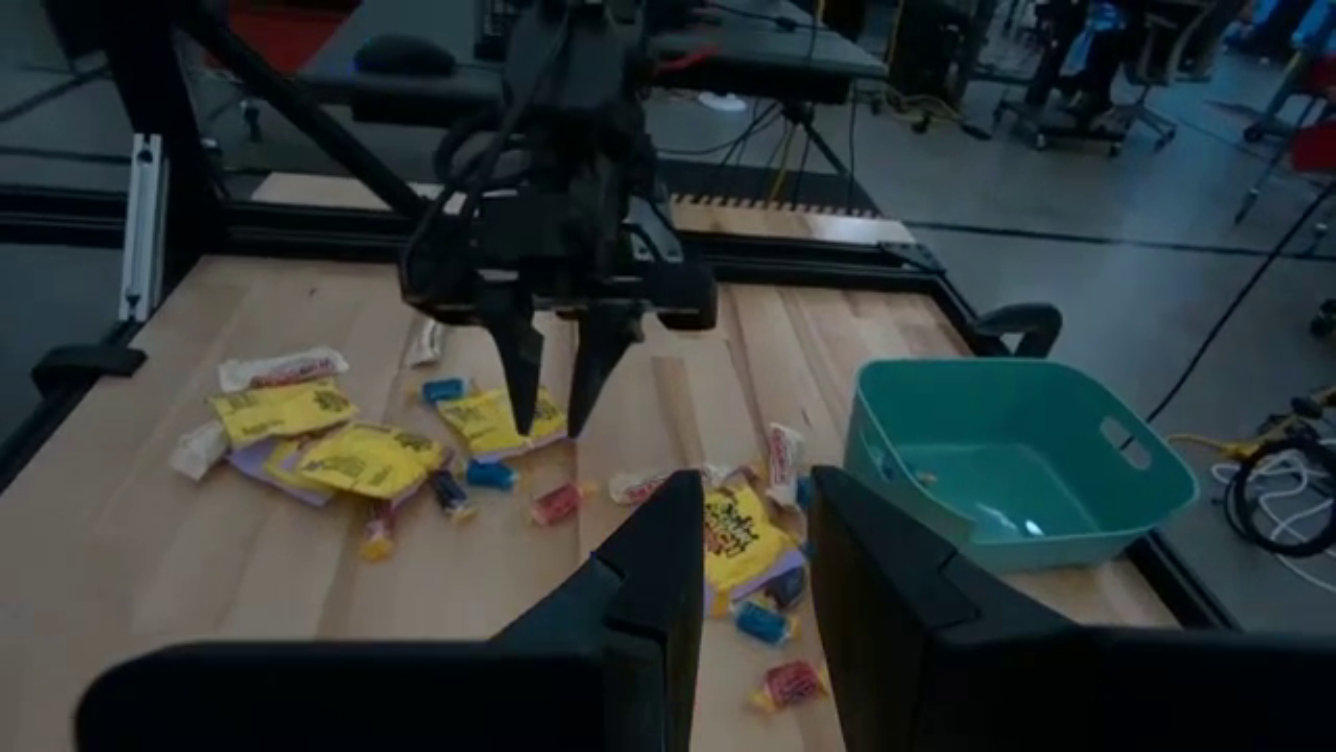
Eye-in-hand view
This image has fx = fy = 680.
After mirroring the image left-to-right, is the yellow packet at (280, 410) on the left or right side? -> right
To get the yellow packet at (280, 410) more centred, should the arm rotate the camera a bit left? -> yes
